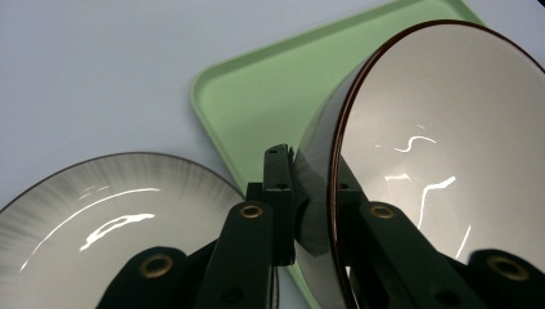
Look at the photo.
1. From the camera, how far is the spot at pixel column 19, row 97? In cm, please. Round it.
22 cm.
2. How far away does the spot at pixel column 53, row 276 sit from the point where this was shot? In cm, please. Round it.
18 cm.
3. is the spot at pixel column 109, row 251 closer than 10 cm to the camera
No.
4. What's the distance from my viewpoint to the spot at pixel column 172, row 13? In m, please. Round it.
0.28 m.
